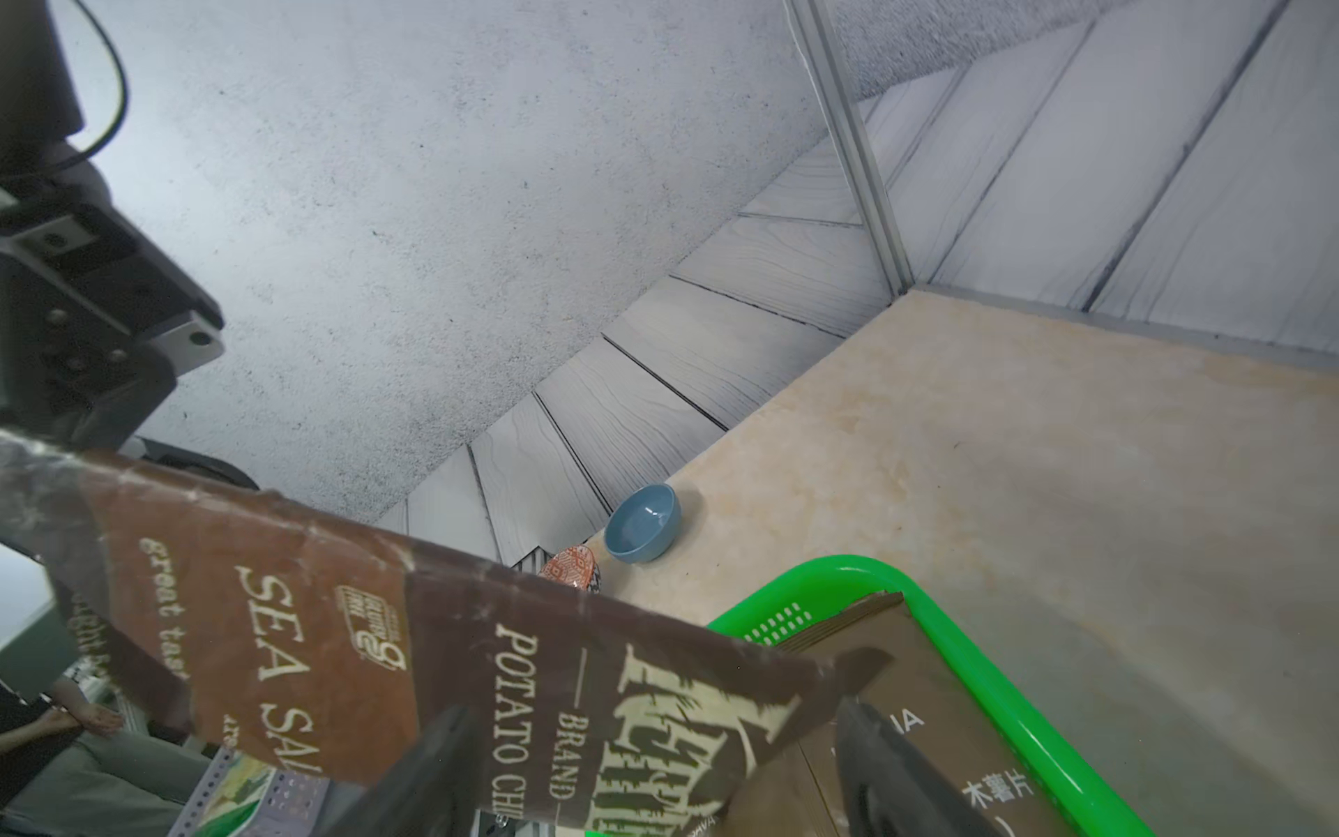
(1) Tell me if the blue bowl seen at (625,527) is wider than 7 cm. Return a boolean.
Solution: True
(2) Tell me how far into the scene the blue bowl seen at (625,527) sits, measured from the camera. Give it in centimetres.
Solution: 64.2 cm
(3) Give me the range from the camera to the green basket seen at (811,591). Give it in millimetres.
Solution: 348 mm
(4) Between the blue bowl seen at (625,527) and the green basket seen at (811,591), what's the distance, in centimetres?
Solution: 33.5 cm
